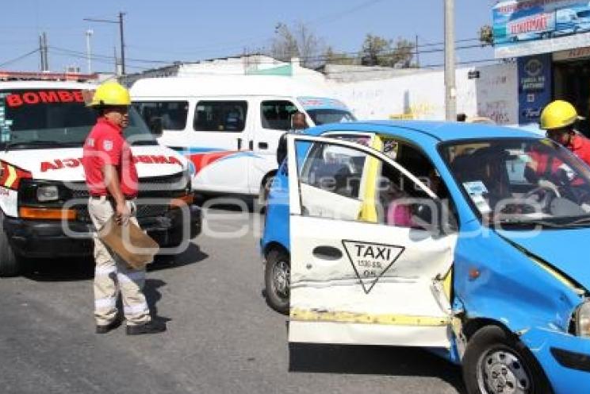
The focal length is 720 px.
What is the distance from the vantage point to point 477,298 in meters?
4.15

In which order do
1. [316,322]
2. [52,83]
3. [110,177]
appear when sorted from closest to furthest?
[316,322] → [110,177] → [52,83]

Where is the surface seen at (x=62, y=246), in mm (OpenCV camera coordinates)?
(-2248, 479, 6942)

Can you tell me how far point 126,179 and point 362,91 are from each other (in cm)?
2089

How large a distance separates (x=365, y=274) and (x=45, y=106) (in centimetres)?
509

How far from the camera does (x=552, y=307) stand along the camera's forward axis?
12.2 feet

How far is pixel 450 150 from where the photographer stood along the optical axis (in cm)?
473

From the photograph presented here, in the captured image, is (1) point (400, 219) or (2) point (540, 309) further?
(1) point (400, 219)

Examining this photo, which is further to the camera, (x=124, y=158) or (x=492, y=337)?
(x=124, y=158)

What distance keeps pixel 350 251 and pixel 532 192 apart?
4.13ft

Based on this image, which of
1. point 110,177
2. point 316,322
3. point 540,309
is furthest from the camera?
point 110,177

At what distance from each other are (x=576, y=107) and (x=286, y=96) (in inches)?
366

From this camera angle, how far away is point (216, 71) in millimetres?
41249

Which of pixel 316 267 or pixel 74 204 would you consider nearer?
pixel 316 267

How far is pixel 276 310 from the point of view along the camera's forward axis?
254 inches

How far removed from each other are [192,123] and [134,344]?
840 cm

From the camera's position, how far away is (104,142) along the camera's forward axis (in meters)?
5.66

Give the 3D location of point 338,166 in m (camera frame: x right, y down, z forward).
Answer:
(0.33, -0.23, 5.49)

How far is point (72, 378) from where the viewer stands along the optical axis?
477cm

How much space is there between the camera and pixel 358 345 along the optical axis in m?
5.49

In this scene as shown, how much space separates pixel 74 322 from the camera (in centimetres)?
605

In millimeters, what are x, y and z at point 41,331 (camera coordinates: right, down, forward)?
(-2045, 1085, 5804)

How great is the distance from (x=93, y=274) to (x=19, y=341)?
224cm
